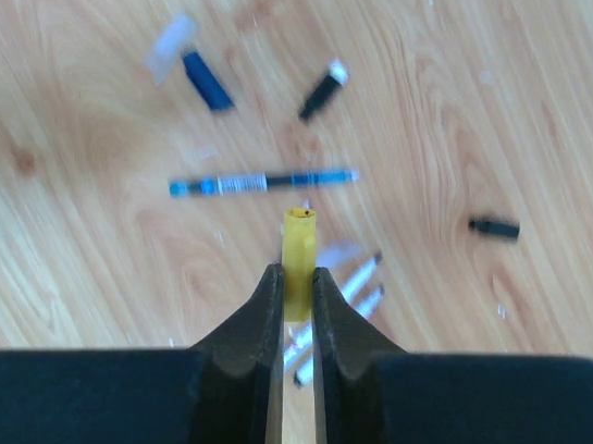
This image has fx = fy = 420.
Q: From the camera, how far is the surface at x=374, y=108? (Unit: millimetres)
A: 281mm.
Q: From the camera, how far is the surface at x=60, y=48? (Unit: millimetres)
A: 255mm.
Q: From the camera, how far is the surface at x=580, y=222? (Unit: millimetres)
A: 306mm.
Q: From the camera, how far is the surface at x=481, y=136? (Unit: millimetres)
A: 292mm.
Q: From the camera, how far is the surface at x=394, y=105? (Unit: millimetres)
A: 282mm.
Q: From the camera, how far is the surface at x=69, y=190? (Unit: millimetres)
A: 261mm.
